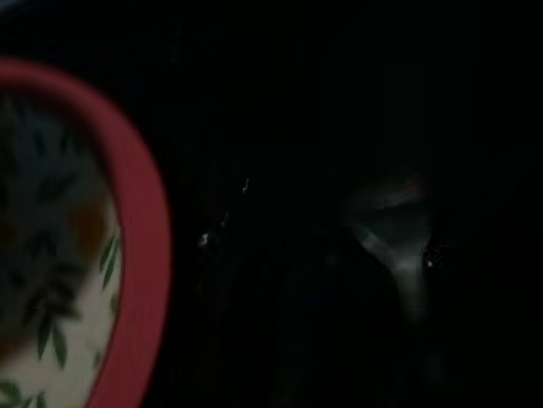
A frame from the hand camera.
1. Depth difference? the surface at (x=148, y=158) vs. the surface at (x=35, y=366). Report lengths in meters.
0.027
2. Is it the surface at (x=14, y=79) or the surface at (x=43, y=332) that's closer to the camera?
surface at (x=43, y=332)
3. what depth is the surface at (x=37, y=241) at
Report lengths in meters.
0.175
